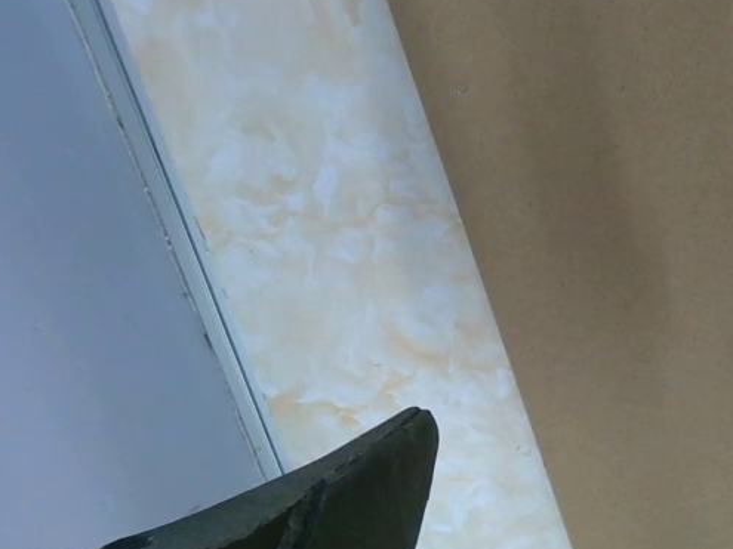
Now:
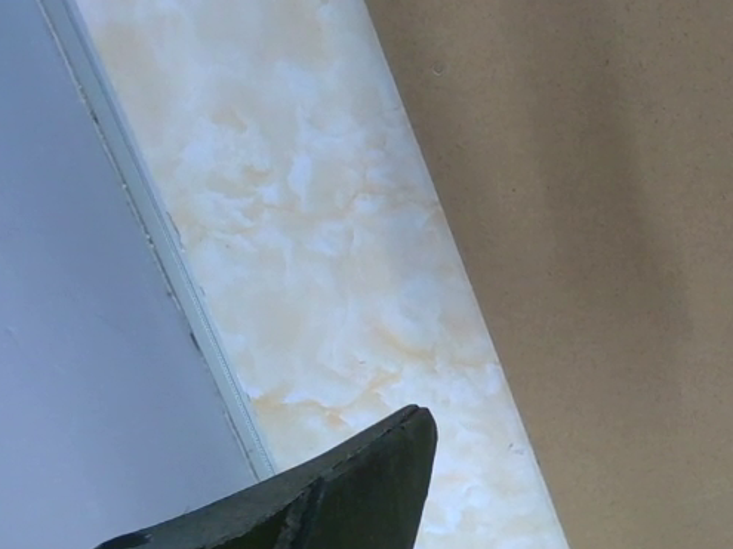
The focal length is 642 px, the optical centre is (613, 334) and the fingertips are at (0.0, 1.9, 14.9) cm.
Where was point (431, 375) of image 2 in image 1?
[444, 378]
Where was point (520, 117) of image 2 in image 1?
[539, 137]
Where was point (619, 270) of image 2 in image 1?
[628, 282]
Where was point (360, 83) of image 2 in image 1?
[387, 100]
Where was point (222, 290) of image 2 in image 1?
[244, 293]
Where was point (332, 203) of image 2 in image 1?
[355, 212]
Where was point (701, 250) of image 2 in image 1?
[705, 266]
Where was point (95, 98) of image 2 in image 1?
[123, 105]
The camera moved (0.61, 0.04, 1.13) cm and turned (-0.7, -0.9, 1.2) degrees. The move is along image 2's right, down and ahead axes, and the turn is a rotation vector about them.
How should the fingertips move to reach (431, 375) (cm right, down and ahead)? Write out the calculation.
In image 1: (444, 378)
Lens distortion: small
Corrected for the turn = (444, 378) rotated by (0.7, 0.9, -1.2) degrees = (456, 373)
Shift in x = 456 - 431 = 25 px
Pixels from centre = 456 - 613 = -157 px
Depth = (focal length * move right - pixels from centre * move ahead) / shift = (642 * 0.61 - (-157) * 1.13) / 25 = (391.62 - (-177.41)) / 25 = 569.03 / 25 = 22.8 cm
Right of the camera = (x - centre x) * depth / focal length = (431 - 613) * 22.8 / 642 = -6.5 cm
Down from the camera = (y - centre y) * depth / focal length = (375 - 334) * 22.8 / 642 = 1.5 cm
From the fingertips = (right, down, depth) - fingertips = (-6.5, 1.5, 22.8) - (0.0, 1.9, 14.9) = (-6.5, -0.4, 7.9) cm
Between the fingers? no
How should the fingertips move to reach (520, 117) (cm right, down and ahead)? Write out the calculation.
In image 1: (539, 137)
Lens distortion: small
Corrected for the turn = (539, 137) rotated by (0.7, 0.9, -1.2) degrees = (545, 130)
Shift in x = 545 - 520 = 25 px
Pixels from centre = 545 - 613 = -68 px
Depth = (focal length * move right - pixels from centre * move ahead) / shift = (642 * 0.61 - (-68) * 1.13) / 25 = (391.62 - (-76.84)) / 25 = 468.46 / 25 = 18.7 cm
Right of the camera = (x - centre x) * depth / focal length = (520 - 613) * 18.7 / 642 = -2.7 cm
Down from the camera = (y - centre y) * depth / focal length = (117 - 334) * 18.7 / 642 = -6.3 cm
From the fingertips = (right, down, depth) - fingertips = (-2.7, -6.3, 18.7) - (0.0, 1.9, 14.9) = (-2.7, -8.2, 3.8) cm
Between the fingers? no
